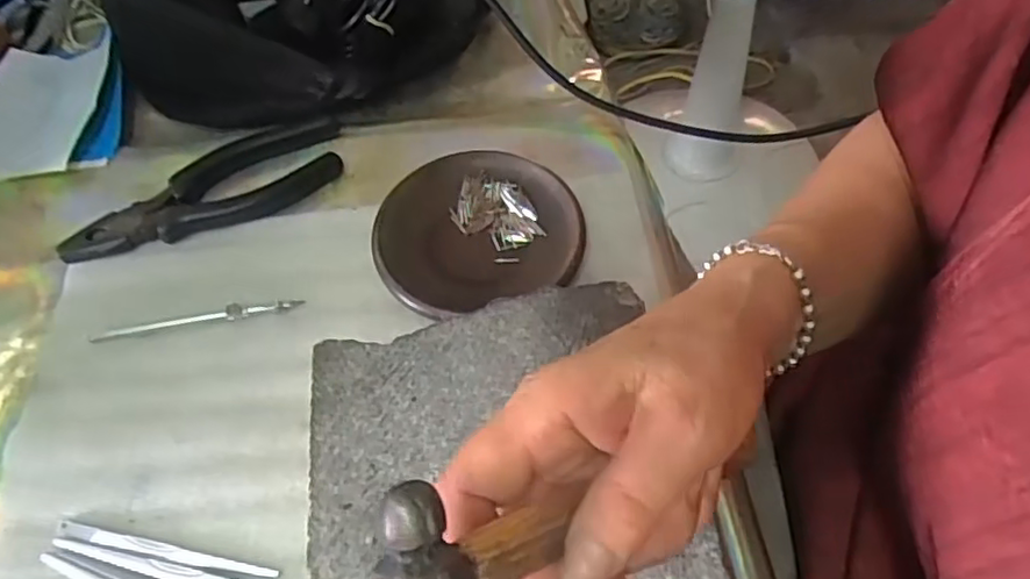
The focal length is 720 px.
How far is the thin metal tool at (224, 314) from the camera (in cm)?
37.6
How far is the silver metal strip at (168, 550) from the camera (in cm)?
31.4
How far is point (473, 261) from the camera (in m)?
0.393
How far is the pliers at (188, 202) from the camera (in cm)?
42.3
